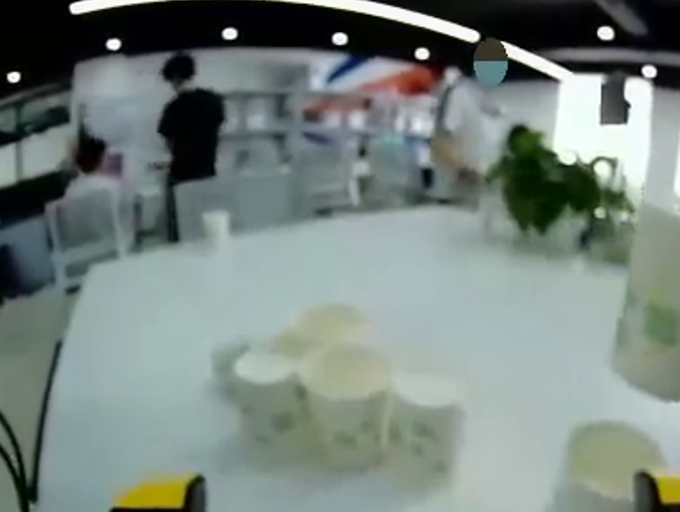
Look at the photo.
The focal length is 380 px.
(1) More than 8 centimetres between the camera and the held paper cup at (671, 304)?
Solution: Yes
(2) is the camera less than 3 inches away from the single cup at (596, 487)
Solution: No
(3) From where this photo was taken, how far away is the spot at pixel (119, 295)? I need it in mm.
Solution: 684
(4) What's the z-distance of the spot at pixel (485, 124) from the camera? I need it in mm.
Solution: 1583
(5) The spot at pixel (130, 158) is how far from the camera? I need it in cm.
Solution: 272
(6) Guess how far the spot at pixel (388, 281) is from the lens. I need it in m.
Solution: 0.69
